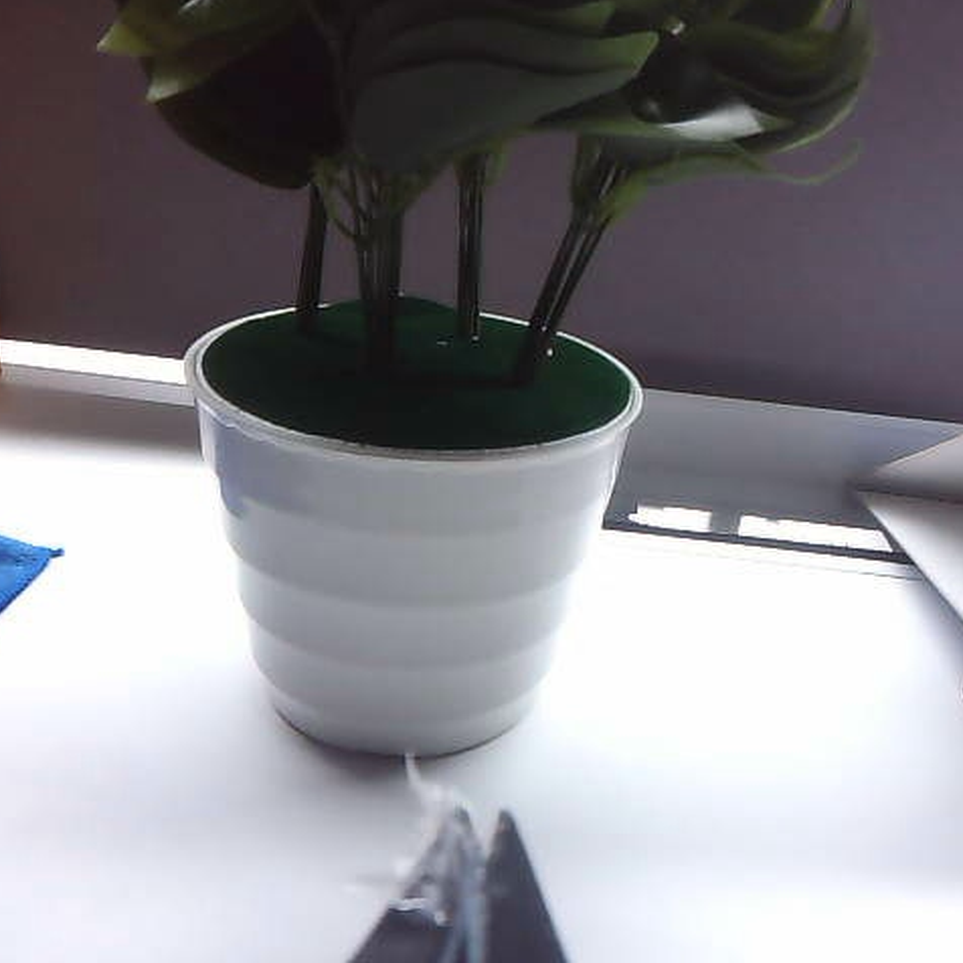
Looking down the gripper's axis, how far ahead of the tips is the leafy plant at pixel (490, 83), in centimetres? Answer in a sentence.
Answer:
For the fingertips to be even with the leafy plant at pixel (490, 83), the arm must advance 16.5 cm.
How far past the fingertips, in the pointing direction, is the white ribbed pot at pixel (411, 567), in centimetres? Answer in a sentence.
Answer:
For the fingertips to be even with the white ribbed pot at pixel (411, 567), the arm must advance 17.5 cm.
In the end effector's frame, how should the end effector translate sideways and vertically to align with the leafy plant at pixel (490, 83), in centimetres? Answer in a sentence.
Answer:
To line the gripper up with the leafy plant at pixel (490, 83) in its own frame, it should move 1.0 cm to the left and 5.6 cm up.
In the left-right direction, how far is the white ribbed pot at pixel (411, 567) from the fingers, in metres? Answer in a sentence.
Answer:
To line the gripper up with the white ribbed pot at pixel (411, 567), it needs to move 0.042 m to the left.
